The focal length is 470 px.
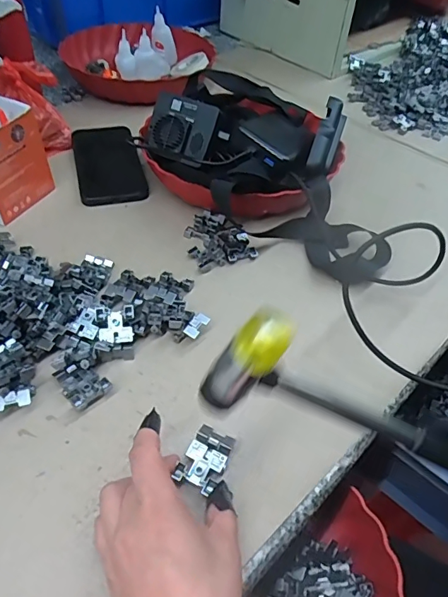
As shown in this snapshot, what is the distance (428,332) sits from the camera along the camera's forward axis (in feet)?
1.46

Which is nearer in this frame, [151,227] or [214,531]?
[214,531]

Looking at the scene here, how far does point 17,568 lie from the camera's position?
0.29 meters

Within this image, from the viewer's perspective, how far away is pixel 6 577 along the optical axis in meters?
0.28

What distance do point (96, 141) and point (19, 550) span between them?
511mm

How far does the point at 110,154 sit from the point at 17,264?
0.24m

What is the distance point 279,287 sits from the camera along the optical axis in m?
0.47

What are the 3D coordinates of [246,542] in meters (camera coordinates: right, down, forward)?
(0.015, 0.160, 0.308)

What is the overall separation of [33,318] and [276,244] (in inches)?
10.17

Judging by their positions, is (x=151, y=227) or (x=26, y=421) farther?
(x=151, y=227)

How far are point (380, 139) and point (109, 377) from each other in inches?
21.78

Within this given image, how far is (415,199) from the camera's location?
2.062 ft

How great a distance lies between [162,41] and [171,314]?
0.63 m

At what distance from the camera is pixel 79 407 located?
0.36m

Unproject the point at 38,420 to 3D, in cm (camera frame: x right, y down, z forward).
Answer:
(-14.2, 9.3, 35.8)

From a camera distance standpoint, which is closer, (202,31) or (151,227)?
(151,227)

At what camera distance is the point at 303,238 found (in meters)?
0.51

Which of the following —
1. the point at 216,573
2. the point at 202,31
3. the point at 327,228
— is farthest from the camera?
the point at 202,31

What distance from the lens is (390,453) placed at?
0.53 meters

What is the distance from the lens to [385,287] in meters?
0.47

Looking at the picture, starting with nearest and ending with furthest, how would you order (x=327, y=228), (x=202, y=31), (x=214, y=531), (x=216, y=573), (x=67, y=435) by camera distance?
1. (x=216, y=573)
2. (x=214, y=531)
3. (x=67, y=435)
4. (x=327, y=228)
5. (x=202, y=31)

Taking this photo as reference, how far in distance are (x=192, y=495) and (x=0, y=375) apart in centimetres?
17.2

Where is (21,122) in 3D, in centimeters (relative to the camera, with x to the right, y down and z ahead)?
(-21.3, -18.5, 49.3)
